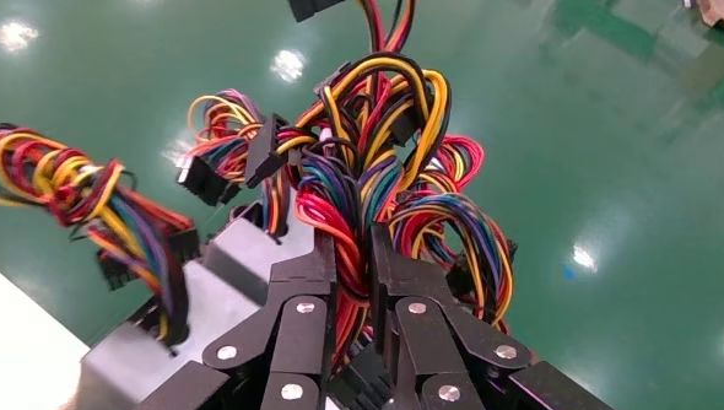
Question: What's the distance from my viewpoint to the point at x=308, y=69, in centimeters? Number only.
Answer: 226.5

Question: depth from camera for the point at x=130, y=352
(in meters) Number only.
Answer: 0.235

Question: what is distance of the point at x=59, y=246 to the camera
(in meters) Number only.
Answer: 1.289

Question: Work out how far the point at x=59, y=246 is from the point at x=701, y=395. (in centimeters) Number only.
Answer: 198.5

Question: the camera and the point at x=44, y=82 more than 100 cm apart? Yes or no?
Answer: yes

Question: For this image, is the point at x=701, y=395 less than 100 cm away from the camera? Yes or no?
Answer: no

